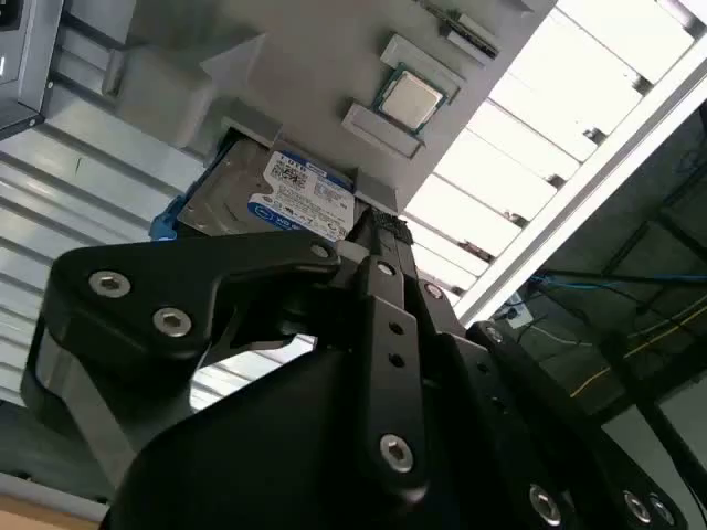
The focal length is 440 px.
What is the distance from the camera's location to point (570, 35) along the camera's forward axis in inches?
10.86

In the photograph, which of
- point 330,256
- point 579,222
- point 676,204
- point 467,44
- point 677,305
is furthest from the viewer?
point 677,305

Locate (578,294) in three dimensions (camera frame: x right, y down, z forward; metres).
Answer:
(0.719, 0.099, 1.381)

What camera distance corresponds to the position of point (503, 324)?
145.3 centimetres

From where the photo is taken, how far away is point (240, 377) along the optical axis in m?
0.452

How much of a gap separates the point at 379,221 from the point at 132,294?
10.3 centimetres

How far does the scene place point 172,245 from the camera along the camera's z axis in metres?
0.089

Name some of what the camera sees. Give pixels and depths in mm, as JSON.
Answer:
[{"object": "disk", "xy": [297, 193], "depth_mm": 250}]

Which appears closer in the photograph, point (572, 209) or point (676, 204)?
point (572, 209)

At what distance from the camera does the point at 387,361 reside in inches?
3.29

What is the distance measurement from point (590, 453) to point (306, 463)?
0.179 feet

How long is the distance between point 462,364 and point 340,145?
24.1cm

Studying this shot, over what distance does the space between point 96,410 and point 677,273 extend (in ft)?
5.207

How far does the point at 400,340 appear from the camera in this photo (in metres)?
0.092

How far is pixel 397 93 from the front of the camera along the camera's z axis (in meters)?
0.280

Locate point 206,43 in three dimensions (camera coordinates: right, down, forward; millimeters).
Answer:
(-92, -139, 275)

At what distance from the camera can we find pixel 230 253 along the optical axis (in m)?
0.095

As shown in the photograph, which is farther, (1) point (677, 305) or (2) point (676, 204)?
(1) point (677, 305)
